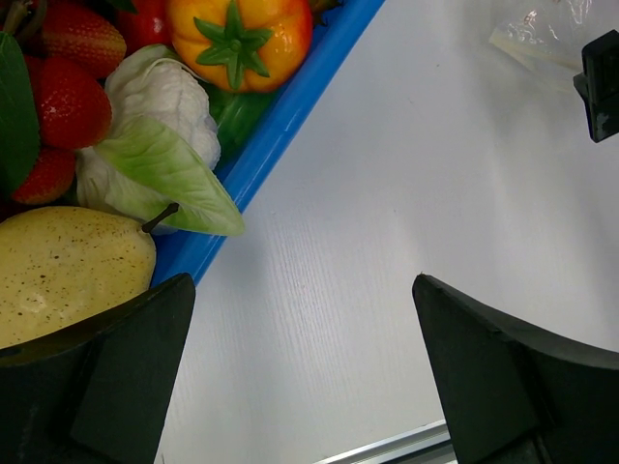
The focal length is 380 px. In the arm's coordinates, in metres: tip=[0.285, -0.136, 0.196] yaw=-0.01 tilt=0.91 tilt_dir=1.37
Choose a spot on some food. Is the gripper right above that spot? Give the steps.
Food: at (246, 45)
Spot straight below the gripper: (257, 261)
Gap right in the image ≈ -0.021 m
Gap up in the image ≈ 0.124 m
Image right, in the arm's axes = (cos(yaw), sin(yaw)) = (cos(-0.01), sin(-0.01)) = (1.000, -0.010)
Image up, in the arm's axes = (-sin(yaw), cos(yaw)) = (0.010, 1.000)
Move = gap right × image right + gap up × image up = -0.021 × (1.000, -0.010) + 0.124 × (0.010, 1.000) = (-0.020, 0.124) m
Goal = tip + move = (0.285, -0.136) + (-0.020, 0.124) = (0.265, -0.012) m
Distance to move = √((-0.020)² + 0.124²) = 0.126 m
Lined up (within 0.02 m)? 0.126 ≥ 0.02, so no
